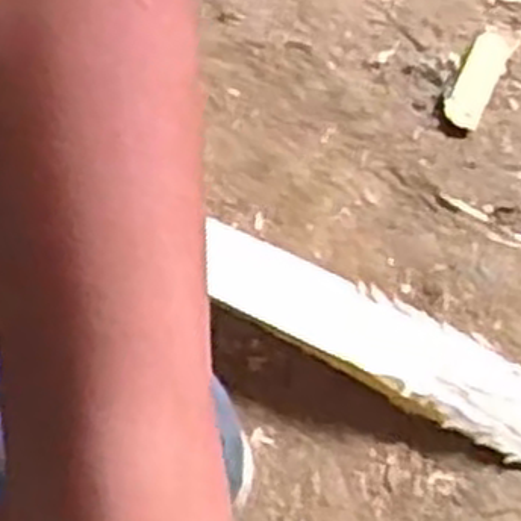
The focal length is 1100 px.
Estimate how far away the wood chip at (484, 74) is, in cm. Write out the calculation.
Edge pixels: (502, 31), (452, 127)
Physical size ≈ 5.7 cm
Size in pixels = √((502 − 452)² + (127 − 31)²) = 108 px
Depth = focal length × physical size ÷ size in pixels = 1100 × 5.7 ÷ 108 = 58.1 cm
